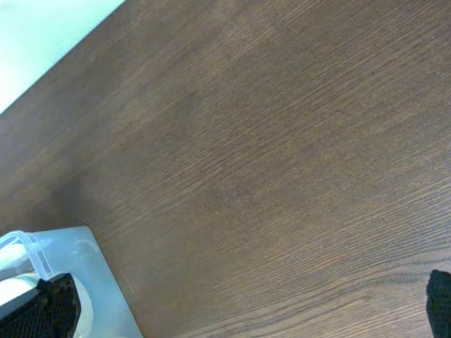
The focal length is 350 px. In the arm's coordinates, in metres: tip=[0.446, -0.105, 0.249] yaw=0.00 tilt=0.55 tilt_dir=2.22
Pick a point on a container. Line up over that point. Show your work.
Container: at (45, 254)
Where the gripper would land: (338, 201)
Offset right in the image: about -0.291 m
Offset up in the image: about -0.060 m
Image right, in the arm's axes = (cos(yaw), sin(yaw)) = (cos(0.00), sin(0.00)) = (1.000, 0.000)
Image up, in the arm's axes = (-sin(yaw), cos(yaw)) = (0.000, 1.000)
Move = offset right * image right + offset up * image up = -0.291 * (1.000, 0.000) + (-0.060) * (0.000, 1.000) = (-0.291, -0.060) m
Target = tip + move = (0.446, -0.105) + (-0.291, -0.060) = (0.155, -0.165) m
Length of the move = sqrt((-0.291)^2 + (-0.060)^2) = 0.297 m
Lined up before the move (within 0.02 m)? 0.297 >= 0.02, so no
